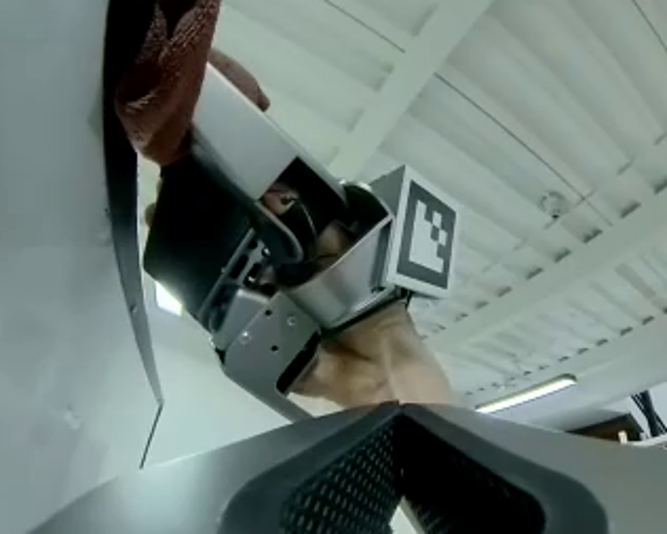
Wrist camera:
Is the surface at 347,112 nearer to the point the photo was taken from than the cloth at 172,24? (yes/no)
no

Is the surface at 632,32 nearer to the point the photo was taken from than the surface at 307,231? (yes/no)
no

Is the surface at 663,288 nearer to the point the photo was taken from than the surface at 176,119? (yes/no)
no

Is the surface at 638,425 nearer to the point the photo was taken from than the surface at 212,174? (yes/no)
no

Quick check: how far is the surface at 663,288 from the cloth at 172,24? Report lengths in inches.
115.8

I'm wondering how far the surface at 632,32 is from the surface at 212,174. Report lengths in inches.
56.7

